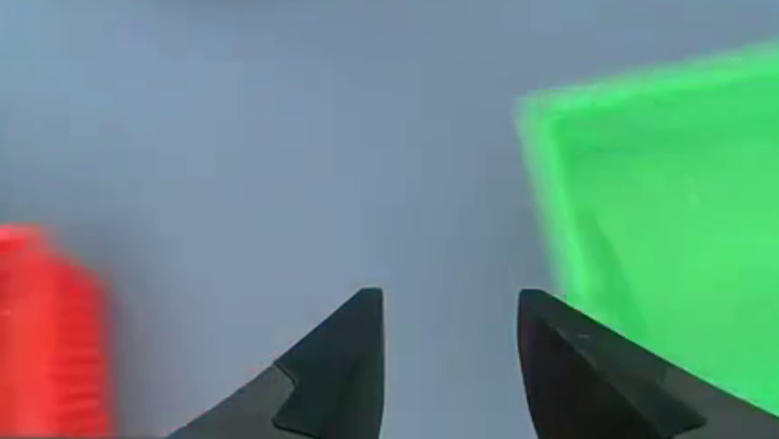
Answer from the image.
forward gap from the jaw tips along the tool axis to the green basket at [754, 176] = 13.7 centimeters
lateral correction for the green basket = right
